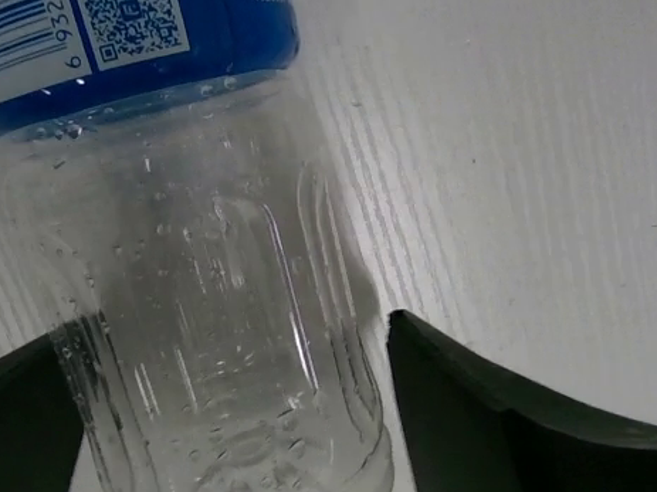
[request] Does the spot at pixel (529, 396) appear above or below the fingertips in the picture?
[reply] The spot at pixel (529, 396) appears below the fingertips in the picture.
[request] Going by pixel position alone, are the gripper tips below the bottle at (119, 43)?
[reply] Yes.
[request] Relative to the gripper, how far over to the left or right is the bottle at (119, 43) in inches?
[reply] Probably 0.6in to the left.
